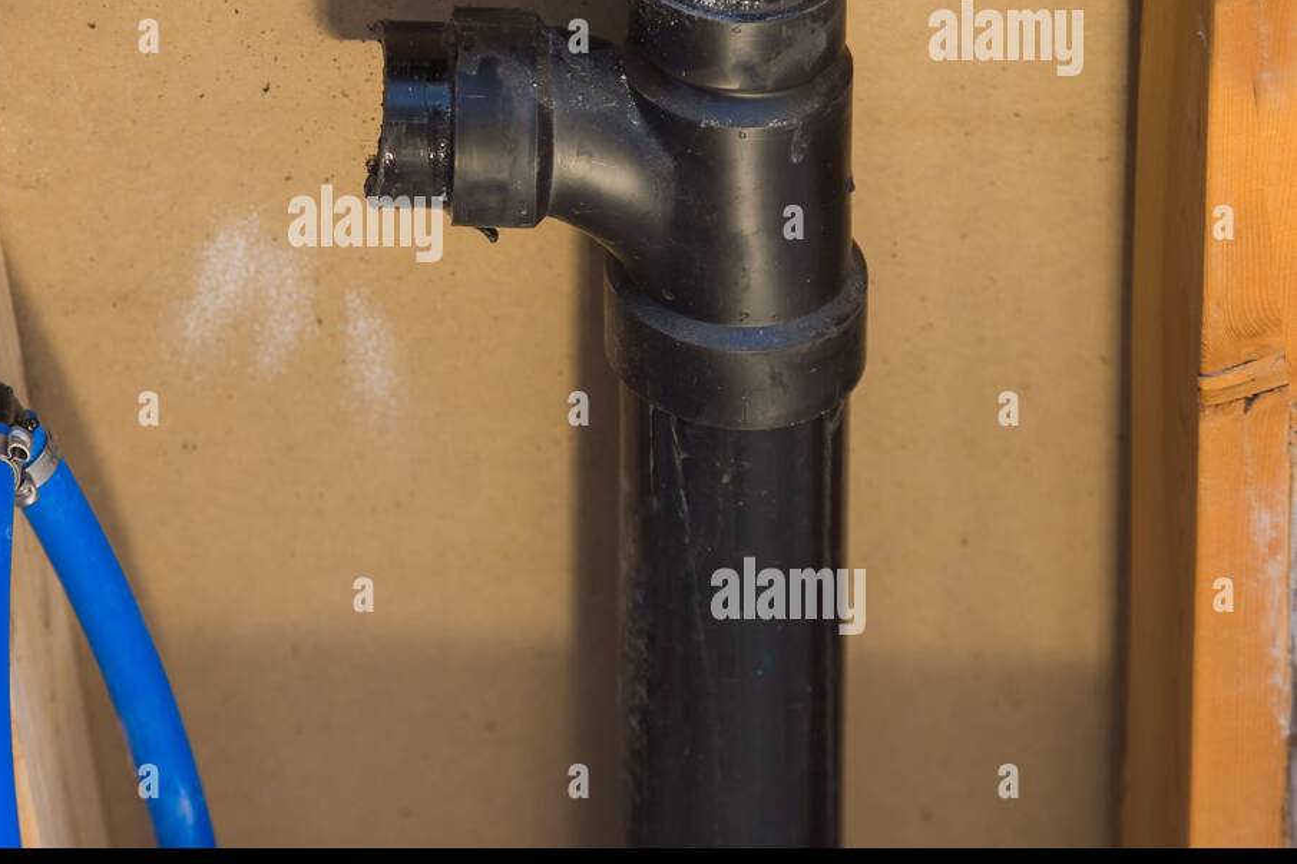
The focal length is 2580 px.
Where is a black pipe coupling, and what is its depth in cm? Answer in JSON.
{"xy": [661, 181], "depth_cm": 69.1}
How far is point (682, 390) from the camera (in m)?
0.713
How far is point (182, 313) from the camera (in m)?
0.788
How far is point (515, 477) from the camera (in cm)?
80.6
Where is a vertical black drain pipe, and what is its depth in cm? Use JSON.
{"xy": [695, 280], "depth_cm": 70.1}
